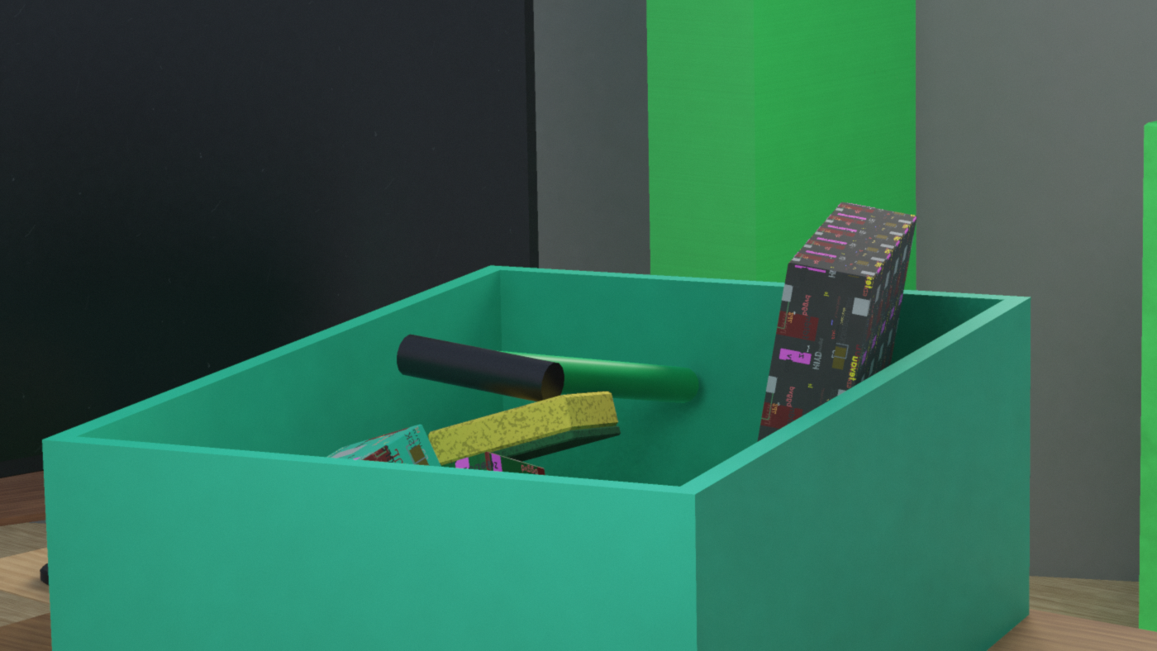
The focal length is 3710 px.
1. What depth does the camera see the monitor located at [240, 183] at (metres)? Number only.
2.63
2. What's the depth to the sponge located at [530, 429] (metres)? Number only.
2.27
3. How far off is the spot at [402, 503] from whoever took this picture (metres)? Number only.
2.02
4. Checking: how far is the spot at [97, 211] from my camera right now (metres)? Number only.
2.56
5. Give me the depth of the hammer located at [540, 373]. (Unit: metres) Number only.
2.31
